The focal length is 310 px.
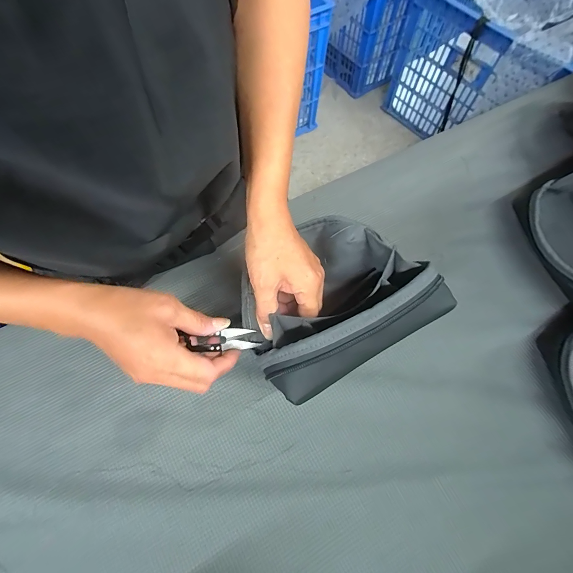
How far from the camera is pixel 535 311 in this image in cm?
36.0

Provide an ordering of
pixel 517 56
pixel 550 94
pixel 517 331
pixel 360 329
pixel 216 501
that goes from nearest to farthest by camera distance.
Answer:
pixel 360 329, pixel 216 501, pixel 517 331, pixel 550 94, pixel 517 56

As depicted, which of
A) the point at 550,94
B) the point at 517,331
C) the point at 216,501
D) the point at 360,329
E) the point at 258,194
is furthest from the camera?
the point at 550,94

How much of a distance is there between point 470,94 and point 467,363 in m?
1.510

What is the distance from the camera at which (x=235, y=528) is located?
0.917 feet

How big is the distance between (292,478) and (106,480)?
17.3 centimetres

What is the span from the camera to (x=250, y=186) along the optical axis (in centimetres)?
25.9

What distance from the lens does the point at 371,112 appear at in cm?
176.5

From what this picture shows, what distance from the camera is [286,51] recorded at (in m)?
0.250

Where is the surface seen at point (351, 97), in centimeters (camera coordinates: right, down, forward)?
(36.9, -107.4, 179.3)

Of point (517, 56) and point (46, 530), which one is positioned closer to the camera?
point (46, 530)

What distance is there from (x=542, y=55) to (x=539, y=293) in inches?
48.15

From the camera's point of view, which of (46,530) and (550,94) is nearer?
(46,530)

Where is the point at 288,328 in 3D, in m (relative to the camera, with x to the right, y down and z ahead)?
(0.002, 0.035, 0.263)

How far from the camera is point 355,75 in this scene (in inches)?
69.06

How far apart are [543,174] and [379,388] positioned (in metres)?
0.389

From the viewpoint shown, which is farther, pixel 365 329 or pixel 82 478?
pixel 82 478

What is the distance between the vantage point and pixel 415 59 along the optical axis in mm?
1483

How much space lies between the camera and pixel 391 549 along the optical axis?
274 mm

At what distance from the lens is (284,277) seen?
259 mm

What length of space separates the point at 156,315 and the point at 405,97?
1.855 metres

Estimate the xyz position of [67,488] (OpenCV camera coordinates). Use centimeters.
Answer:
(-20.0, 18.4, 28.7)

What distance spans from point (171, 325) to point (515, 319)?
0.367 meters
